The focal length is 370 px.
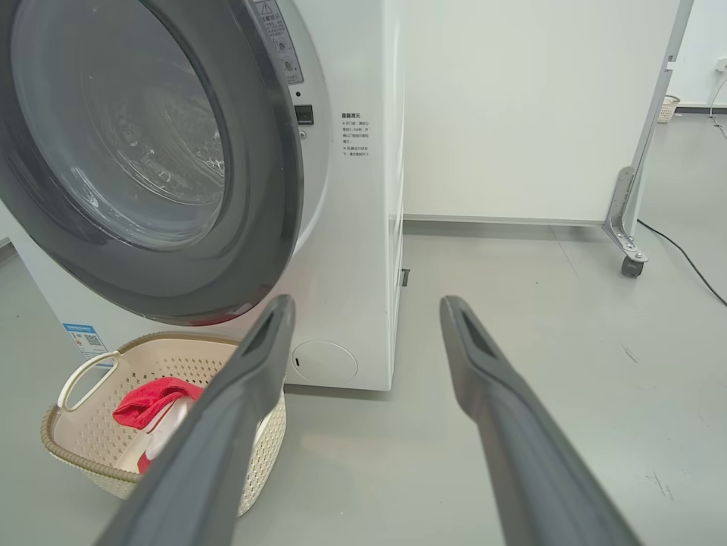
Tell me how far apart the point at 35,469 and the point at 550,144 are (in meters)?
1.26

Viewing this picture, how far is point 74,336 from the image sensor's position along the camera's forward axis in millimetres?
648

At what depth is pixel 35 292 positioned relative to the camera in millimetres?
1005

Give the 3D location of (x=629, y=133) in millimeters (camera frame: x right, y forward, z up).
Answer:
(644, 917, 336)

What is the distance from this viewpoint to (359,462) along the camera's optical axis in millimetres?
541

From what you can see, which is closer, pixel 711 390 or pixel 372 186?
pixel 372 186

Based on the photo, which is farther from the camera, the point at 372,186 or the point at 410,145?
the point at 410,145

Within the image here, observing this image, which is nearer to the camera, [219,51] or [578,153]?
[219,51]

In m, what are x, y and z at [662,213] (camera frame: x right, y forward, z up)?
(1.018, 1.272, 0.203)

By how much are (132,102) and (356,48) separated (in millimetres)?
285

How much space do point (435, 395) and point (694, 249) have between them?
95.0 cm

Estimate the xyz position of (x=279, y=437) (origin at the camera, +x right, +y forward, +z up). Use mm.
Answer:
(-125, 524, -242)

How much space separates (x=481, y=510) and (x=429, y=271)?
622 millimetres

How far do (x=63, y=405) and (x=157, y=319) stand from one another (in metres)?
0.17

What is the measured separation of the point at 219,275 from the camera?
1.459ft

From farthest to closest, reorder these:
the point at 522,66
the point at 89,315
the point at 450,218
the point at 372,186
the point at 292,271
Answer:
the point at 450,218, the point at 522,66, the point at 89,315, the point at 292,271, the point at 372,186

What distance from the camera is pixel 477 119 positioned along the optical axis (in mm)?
958

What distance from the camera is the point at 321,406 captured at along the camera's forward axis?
63.4 centimetres

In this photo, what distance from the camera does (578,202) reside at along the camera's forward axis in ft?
3.36

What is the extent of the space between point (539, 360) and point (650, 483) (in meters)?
0.26

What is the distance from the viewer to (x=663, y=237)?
3.690ft

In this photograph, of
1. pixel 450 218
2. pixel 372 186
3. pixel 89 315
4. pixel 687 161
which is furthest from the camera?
pixel 687 161

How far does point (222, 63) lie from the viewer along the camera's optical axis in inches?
12.62
